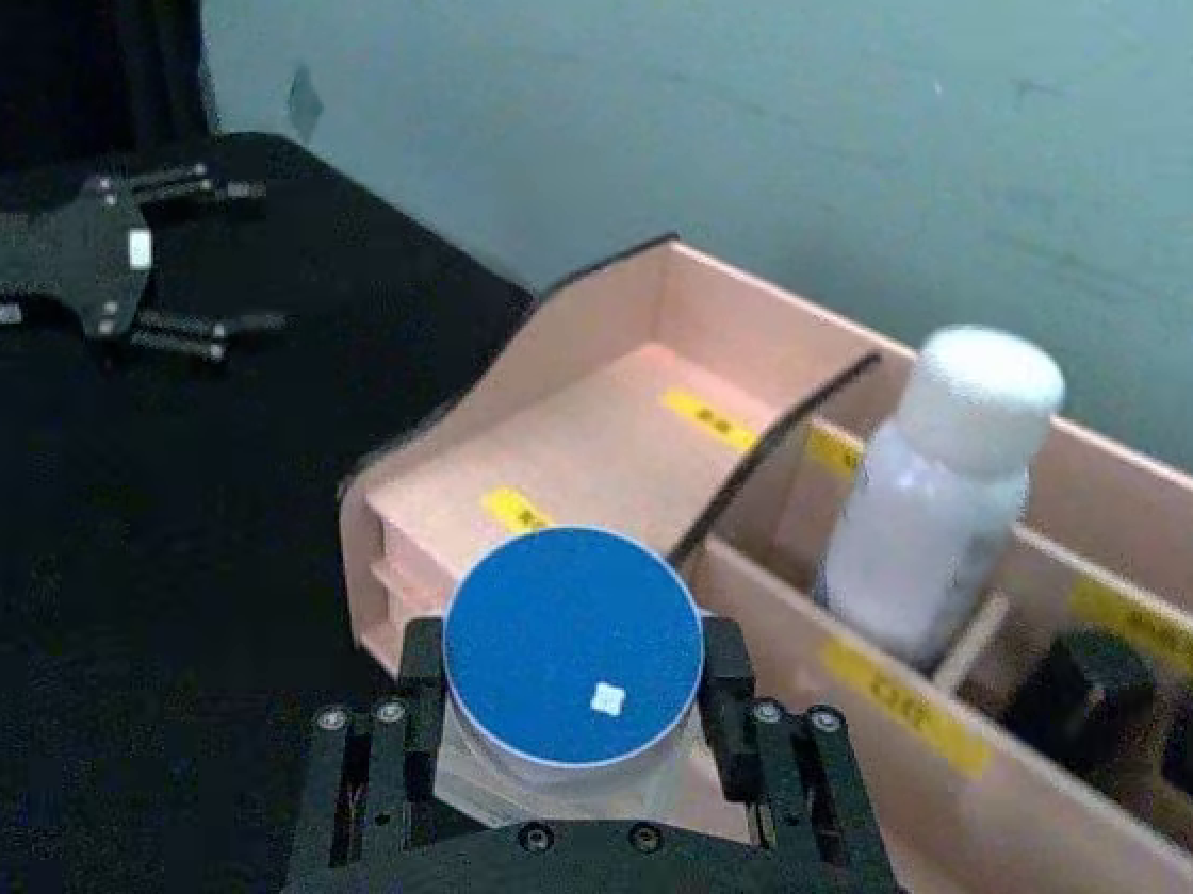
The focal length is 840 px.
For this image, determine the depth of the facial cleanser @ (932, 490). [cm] 22.4 cm
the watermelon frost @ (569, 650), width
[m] 0.045 m
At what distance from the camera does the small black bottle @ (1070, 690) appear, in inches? 8.9 in
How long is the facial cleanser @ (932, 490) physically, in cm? 9.9 cm
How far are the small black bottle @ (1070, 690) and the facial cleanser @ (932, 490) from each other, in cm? 6.8 cm
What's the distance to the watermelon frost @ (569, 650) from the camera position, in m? 0.148 m
